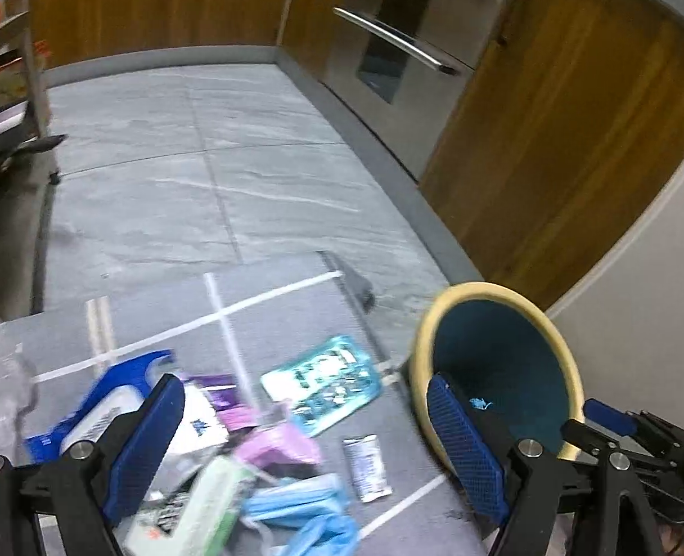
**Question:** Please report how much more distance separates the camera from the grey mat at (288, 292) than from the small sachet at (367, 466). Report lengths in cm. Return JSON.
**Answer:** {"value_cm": 9.8}

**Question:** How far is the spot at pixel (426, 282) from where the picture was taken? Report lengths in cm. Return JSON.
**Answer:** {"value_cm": 76.9}

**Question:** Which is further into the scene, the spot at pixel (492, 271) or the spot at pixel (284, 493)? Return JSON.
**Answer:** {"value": "spot at pixel (492, 271)"}

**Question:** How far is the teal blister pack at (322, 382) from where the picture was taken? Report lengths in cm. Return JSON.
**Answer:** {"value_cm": 30.1}

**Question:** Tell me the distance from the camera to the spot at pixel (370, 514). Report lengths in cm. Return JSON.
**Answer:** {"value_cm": 24.3}

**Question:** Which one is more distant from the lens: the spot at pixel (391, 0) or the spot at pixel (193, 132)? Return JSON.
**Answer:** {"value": "spot at pixel (193, 132)"}

